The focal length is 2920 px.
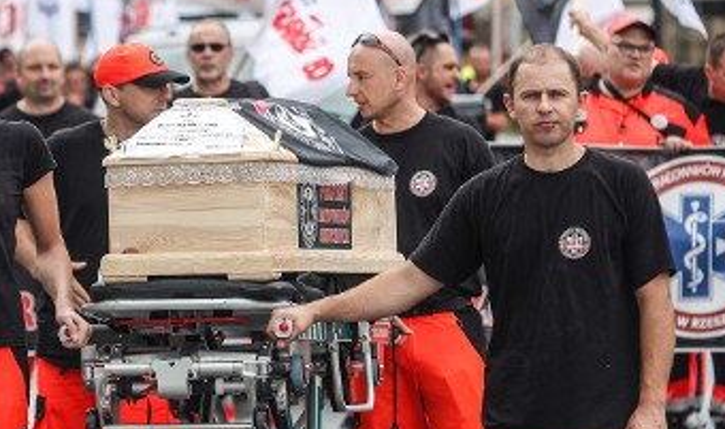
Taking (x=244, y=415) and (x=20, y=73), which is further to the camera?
(x=244, y=415)

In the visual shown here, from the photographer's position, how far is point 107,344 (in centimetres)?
788

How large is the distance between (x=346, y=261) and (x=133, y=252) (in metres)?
0.65

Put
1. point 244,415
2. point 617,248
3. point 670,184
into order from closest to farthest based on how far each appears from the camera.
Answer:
1. point 617,248
2. point 670,184
3. point 244,415

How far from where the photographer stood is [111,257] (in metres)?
7.98

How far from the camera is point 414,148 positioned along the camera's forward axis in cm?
972

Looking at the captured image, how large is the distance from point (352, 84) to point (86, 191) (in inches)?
37.9

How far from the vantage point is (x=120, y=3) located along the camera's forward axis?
2891cm

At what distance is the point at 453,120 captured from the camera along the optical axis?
9.85 metres

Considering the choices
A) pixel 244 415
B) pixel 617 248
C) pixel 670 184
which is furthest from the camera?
pixel 244 415

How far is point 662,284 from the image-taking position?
7633 mm

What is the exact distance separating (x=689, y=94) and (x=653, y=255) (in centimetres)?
541

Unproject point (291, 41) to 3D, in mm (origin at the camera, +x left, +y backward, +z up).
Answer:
(367, -15004, 889)

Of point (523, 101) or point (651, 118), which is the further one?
point (651, 118)

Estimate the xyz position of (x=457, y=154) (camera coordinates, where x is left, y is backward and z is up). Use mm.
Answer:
(-315, -9732, 199)

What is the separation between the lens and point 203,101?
839cm

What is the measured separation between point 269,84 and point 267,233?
21.9 ft

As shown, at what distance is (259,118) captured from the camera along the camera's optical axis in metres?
8.25

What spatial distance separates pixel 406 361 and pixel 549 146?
6.37 feet

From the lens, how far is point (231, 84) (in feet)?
41.2

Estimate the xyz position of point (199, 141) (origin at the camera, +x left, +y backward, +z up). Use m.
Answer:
(0.45, -8.09, 0.20)

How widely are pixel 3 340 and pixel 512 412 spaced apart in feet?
5.38

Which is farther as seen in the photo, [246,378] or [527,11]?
[527,11]
